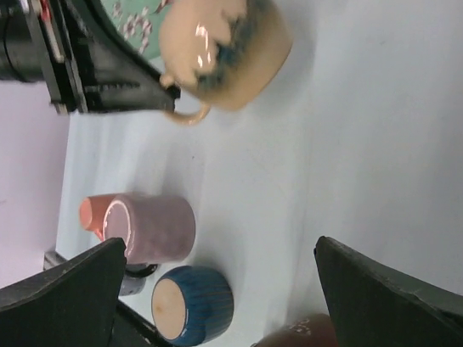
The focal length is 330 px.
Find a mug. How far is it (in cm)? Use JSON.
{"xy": [223, 48], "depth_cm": 23.9}
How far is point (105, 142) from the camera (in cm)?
63.5
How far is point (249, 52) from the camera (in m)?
0.24
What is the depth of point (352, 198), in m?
0.28
